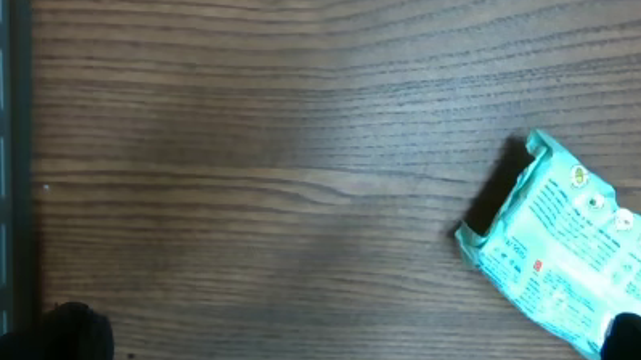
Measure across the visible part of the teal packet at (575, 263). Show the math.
Actual span ~ 6.8 cm
Edges: (533, 319), (620, 207)
Apparent span = sqrt((620 - 533)**2 + (319 - 207)**2) = 142 px
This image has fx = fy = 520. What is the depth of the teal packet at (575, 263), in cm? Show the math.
Depth = focal length * actual span / apparent span = 520 * 6.8 / 142 = 24.9 cm
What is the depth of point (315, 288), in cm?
26.7
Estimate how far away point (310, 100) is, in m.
0.27
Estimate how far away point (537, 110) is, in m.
0.27
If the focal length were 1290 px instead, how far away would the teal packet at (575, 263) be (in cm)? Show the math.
Depth = focal length * actual span / apparent span = 1290 * 6.8 / 142 = 61.8 cm
